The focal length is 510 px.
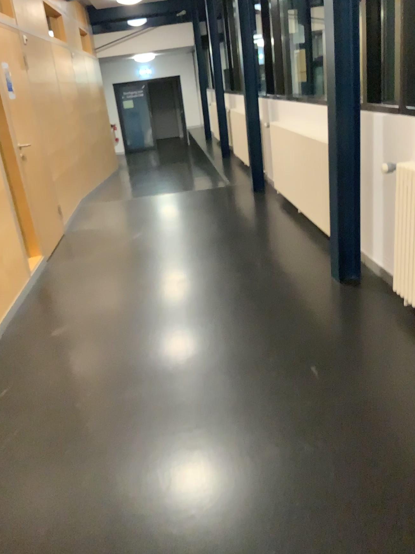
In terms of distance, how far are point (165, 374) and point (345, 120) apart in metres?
1.84

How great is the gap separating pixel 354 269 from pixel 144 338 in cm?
147

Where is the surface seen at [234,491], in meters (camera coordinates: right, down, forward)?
(0.10, 0.77, 1.85)

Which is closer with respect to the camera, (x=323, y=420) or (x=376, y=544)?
(x=376, y=544)

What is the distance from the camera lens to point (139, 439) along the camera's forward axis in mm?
2189

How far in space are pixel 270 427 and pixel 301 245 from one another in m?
2.44

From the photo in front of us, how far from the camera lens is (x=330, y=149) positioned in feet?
10.5

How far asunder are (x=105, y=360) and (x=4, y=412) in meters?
0.59

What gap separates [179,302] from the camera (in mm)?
3482

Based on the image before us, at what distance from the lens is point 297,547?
160cm

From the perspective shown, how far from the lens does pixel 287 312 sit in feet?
10.4

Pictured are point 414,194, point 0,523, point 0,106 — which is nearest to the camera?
point 0,523

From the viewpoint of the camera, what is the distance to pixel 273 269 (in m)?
3.87

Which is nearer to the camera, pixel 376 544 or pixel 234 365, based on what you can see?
pixel 376 544

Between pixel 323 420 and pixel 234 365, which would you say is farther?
pixel 234 365

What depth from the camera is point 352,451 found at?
196cm

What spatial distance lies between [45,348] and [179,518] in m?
1.66

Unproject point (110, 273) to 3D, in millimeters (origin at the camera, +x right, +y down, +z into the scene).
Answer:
(-792, -24, 4184)

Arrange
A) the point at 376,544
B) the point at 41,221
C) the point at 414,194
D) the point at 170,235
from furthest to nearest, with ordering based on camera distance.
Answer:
the point at 170,235, the point at 41,221, the point at 414,194, the point at 376,544

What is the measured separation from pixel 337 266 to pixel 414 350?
0.97 metres

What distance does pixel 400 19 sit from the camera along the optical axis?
9.62 ft

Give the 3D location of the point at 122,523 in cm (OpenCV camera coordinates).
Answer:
(-29, 85, 178)

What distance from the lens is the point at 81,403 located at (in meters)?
2.50
